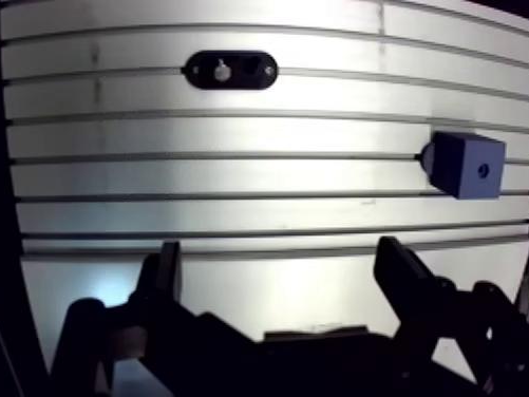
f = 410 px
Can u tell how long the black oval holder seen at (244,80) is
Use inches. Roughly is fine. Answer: around 4 in
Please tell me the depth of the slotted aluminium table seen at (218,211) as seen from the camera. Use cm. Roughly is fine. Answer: around 50 cm
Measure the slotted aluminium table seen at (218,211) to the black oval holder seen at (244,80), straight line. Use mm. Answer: around 161 mm
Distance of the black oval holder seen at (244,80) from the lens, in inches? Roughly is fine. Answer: around 17 in
